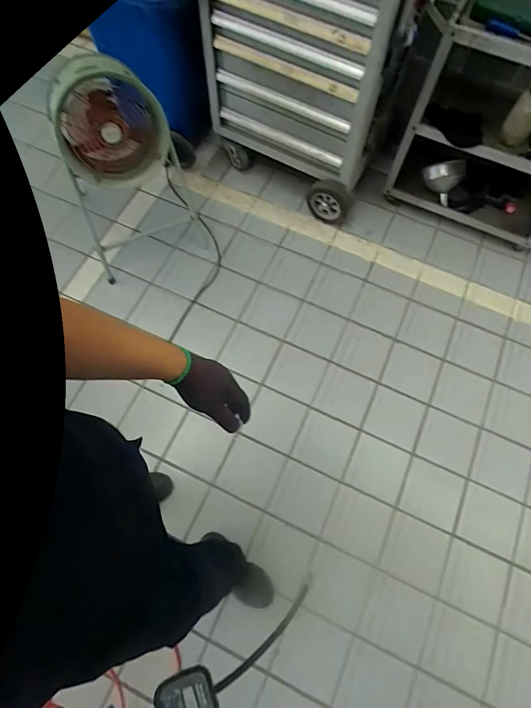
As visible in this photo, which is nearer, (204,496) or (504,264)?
(204,496)

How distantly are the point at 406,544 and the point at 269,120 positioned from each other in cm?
166.1

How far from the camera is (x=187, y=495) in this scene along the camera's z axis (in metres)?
1.409

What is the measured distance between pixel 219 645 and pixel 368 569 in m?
0.528

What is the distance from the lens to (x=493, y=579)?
4.364ft

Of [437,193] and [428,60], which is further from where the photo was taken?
[437,193]

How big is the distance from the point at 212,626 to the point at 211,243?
4.679 feet

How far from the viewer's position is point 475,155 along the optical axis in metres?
1.528

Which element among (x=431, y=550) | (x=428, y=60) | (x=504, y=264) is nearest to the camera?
(x=431, y=550)

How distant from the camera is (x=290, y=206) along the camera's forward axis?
189.3cm

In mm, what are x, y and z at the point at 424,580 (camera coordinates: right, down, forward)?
(518, 737, 1306)

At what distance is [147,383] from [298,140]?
1125 millimetres

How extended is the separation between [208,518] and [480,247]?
1.560 m

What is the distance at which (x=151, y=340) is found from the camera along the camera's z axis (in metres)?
0.551

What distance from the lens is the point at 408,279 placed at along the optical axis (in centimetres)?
170.0

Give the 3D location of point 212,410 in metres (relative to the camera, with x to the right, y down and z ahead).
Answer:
(-0.082, 0.088, 0.618)

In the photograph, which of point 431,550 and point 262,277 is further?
point 262,277

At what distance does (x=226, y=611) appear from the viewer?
1.289 meters

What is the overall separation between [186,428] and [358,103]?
130.4cm

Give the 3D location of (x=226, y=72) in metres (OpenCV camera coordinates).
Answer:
(-0.148, -1.060, 1.511)

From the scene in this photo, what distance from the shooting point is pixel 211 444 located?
146.4 cm

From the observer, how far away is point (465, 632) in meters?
1.260

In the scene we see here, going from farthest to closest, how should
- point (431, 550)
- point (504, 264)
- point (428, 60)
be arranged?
point (504, 264), point (428, 60), point (431, 550)
